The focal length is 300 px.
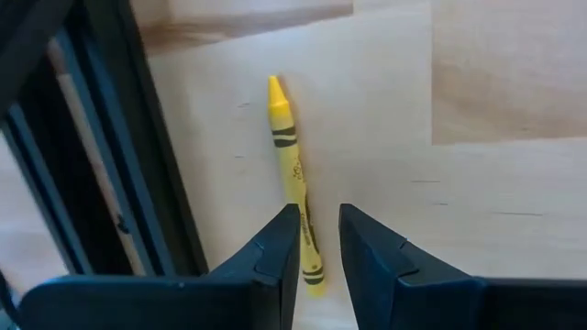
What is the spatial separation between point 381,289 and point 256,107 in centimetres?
8.0

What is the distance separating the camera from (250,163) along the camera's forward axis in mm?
128

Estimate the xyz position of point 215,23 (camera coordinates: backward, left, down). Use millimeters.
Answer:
(-111, 30, -54)

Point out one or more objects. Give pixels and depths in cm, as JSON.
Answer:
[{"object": "single yellow crayon", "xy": [295, 196], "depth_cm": 12.1}, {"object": "pale wood desk", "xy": [477, 83], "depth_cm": 8.9}]

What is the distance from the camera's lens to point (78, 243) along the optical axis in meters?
0.153

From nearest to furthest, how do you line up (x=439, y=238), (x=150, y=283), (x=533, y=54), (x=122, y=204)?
(x=150, y=283) → (x=533, y=54) → (x=439, y=238) → (x=122, y=204)

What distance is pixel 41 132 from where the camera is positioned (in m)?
0.137

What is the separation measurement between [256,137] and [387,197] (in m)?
0.057

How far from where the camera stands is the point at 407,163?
0.346 feet

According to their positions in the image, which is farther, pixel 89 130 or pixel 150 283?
pixel 89 130

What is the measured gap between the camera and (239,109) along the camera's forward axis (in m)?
0.120

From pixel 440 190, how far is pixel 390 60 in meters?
0.048

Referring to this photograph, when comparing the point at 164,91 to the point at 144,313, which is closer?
the point at 144,313

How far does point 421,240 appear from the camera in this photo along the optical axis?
11.4cm

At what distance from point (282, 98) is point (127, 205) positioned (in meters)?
0.089

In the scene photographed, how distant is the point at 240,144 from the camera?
12.6 centimetres

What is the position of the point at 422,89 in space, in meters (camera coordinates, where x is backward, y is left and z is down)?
(-0.095, -0.041, -0.025)

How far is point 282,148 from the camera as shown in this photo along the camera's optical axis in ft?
0.379
